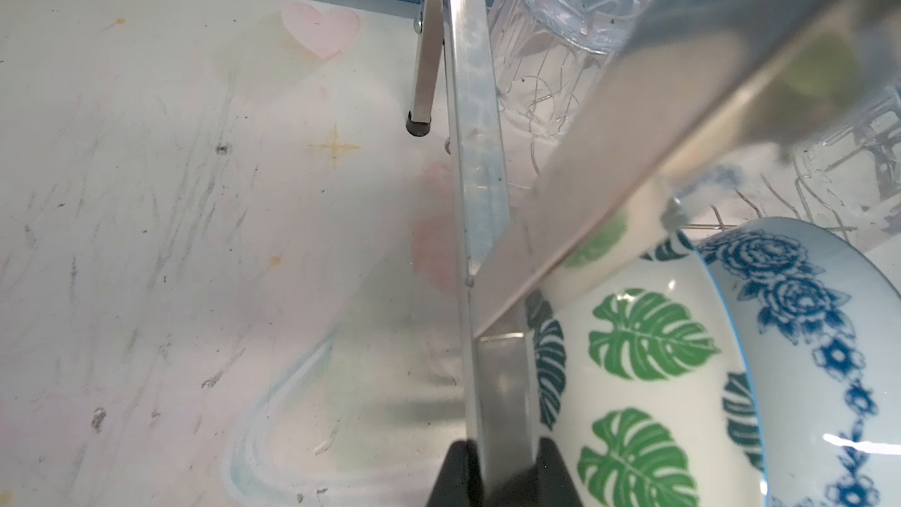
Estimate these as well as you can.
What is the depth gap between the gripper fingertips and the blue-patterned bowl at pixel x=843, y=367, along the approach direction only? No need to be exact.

Approximately 3 centimeters.

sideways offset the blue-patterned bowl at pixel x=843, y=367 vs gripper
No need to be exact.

10 centimeters to the right.

